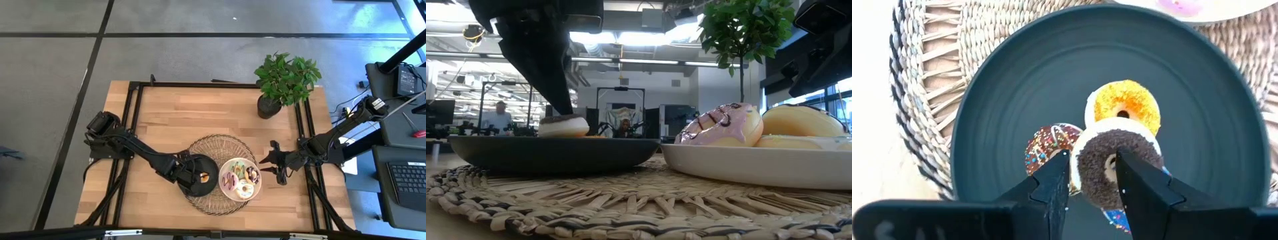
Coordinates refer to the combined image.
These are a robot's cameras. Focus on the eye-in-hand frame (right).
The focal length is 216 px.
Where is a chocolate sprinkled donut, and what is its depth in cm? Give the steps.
Pixel: (1045, 143)
Edge pixels: (1025, 158), (1076, 126)
Size in pixels = √((1076 - 1025)² + (158 - 126)²) = 60 px
Physical size ≈ 3.9 cm
Distance = focal length × physical size / size in pixels = 216 × 3.9 / 60 = 14.0 cm
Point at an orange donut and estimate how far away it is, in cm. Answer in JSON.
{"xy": [1121, 107], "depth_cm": 13.8}
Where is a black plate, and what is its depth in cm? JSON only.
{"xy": [1005, 100], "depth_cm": 15.5}
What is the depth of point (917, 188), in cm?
17.5
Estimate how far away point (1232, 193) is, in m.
0.136
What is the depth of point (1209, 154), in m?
0.148
